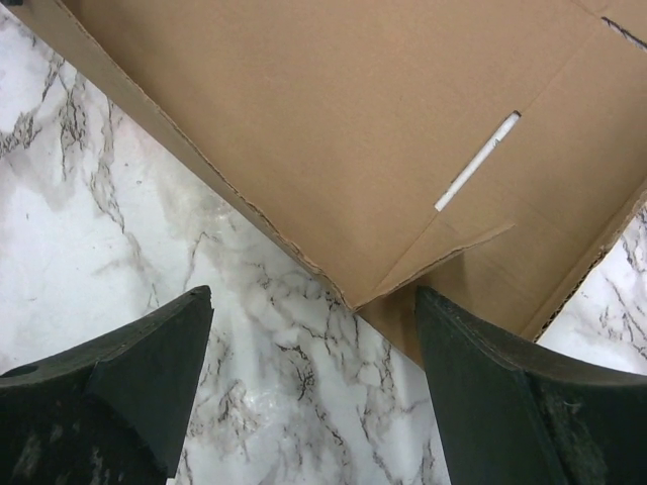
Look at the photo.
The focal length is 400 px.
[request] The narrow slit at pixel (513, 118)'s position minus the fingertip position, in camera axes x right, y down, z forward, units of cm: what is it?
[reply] (8.9, -7.6, 2.6)
